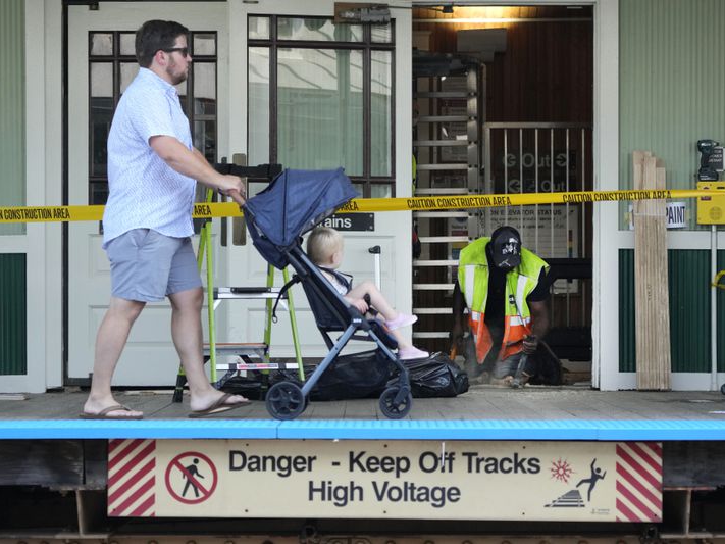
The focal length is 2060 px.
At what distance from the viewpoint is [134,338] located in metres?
13.8

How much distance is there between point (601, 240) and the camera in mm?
13295

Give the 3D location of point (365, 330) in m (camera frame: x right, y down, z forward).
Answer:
(0.01, 0.26, 9.23)

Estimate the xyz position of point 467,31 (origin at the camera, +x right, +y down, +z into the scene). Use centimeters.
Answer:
(109, -249, 2132)

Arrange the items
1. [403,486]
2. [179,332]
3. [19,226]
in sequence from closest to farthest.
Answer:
[403,486] < [179,332] < [19,226]

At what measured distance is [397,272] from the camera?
1356cm

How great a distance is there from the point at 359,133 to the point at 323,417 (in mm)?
4898

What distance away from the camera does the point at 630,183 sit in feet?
43.6

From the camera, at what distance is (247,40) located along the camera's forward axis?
44.0 feet

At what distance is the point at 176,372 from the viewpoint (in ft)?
44.8

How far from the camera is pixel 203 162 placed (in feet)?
29.3

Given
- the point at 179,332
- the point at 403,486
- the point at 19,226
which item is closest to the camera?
the point at 403,486

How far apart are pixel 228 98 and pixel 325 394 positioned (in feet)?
11.8

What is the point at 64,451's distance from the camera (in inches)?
328

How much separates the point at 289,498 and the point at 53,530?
119cm

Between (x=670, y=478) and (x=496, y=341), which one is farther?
(x=496, y=341)

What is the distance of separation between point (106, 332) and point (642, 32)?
18.1ft

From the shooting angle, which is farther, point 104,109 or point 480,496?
point 104,109

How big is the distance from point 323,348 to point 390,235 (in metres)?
0.87

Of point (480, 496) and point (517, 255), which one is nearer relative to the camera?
point (480, 496)

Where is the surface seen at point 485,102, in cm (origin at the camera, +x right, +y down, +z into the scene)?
(131, -180, 2191)

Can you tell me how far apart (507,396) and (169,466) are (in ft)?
11.5

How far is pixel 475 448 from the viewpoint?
812 centimetres
